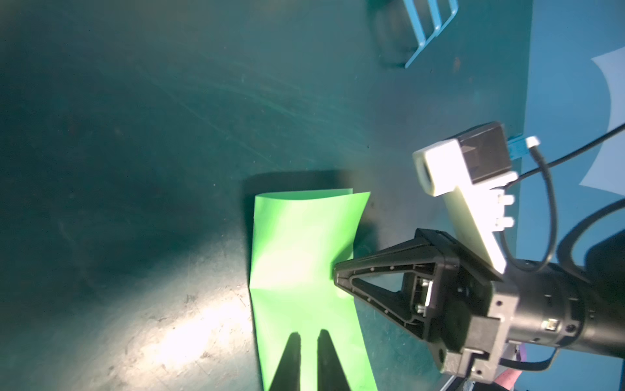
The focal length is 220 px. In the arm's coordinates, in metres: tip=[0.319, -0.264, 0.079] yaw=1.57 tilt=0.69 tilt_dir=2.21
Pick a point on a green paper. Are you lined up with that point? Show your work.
Green paper: at (304, 223)
Where the gripper would land if lowered vertically: (252, 278)
Offset right in the image ≈ 0.039 m
Offset up in the image ≈ 0.033 m
Image right, in the arm's axes = (cos(yaw), sin(yaw)) = (cos(1.57), sin(1.57)) = (0.001, 1.000)
Image up, in the arm's axes = (-sin(yaw), cos(yaw)) = (-1.000, 0.001)
Move = offset right × image right + offset up × image up = 0.039 × (0.001, 1.000) + 0.033 × (-1.000, 0.001) = (-0.033, 0.039) m
Target = tip + move = (0.319, -0.264) + (-0.033, 0.039) = (0.286, -0.225) m
Length of the move = √((-0.033)² + 0.039²) = 0.051 m
Lined up (within 0.02 m)? 0.051 ≥ 0.02, so no
